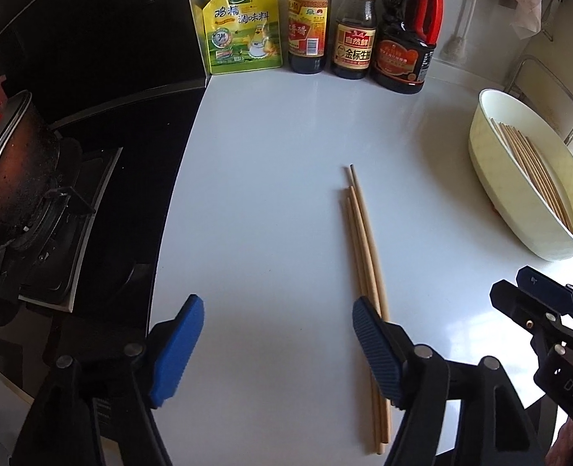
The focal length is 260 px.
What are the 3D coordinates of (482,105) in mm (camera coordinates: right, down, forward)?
(258, -165, 231)

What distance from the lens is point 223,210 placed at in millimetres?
250

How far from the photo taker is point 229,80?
1.211 ft

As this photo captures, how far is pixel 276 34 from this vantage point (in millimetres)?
336

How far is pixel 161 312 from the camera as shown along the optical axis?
20.2 cm

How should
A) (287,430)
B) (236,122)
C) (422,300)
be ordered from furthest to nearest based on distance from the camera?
(236,122) → (422,300) → (287,430)

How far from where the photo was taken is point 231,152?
0.29m

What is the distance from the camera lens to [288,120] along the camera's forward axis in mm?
314

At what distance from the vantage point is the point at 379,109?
0.33 meters

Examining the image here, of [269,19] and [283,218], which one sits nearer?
[283,218]

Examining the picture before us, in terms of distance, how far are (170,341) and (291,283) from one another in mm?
148

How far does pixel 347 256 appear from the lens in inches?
8.95

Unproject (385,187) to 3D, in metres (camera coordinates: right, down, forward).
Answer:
(0.108, -0.050, 0.265)

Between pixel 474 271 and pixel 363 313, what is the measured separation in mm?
207

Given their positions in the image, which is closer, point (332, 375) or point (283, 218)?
point (332, 375)

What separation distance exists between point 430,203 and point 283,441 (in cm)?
27.7

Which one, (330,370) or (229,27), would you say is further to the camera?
(229,27)

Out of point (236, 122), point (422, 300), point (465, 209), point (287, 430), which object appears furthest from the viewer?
point (236, 122)

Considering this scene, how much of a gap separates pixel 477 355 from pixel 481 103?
29.9 centimetres

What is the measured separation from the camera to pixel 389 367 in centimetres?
7.1

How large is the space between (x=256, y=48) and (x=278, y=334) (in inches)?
16.53

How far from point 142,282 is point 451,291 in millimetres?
299

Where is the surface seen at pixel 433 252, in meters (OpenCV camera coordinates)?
(0.148, 0.020, 0.229)
